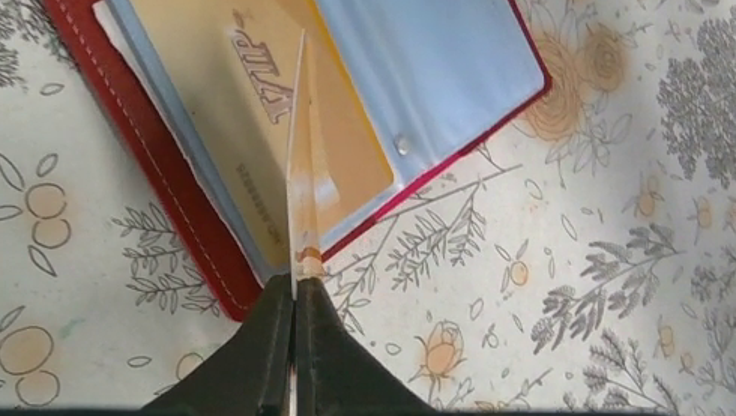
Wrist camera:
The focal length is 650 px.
What's the depth to point 83,9? Around 0.159 metres.
From the camera's point of view, is point 610,206 or point 188,15 farther away? Point 610,206.
Identify the one closer to the camera: point 642,39 or point 545,111. Point 545,111.
Ranking point 661,292 and point 359,226 by distance from the camera, which comes out farther? Point 661,292.
need distance point 661,292 to point 545,111 Around 0.104 metres.
